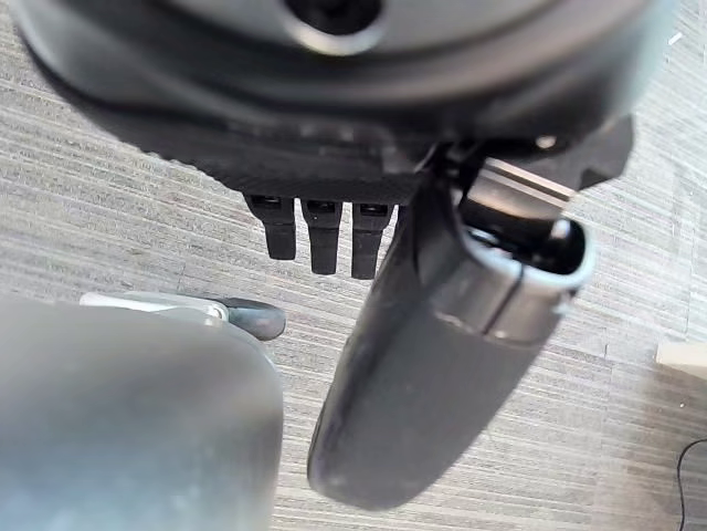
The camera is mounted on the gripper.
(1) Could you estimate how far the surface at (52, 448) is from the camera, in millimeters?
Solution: about 92 millimeters
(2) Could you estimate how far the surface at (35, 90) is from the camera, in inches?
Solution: about 23.2 inches
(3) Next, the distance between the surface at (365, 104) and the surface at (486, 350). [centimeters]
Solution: about 4.7 centimeters
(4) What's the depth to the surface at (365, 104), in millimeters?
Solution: about 49 millimeters
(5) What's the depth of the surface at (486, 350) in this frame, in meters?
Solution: about 0.063 meters
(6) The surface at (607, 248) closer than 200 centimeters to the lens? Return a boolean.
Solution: true
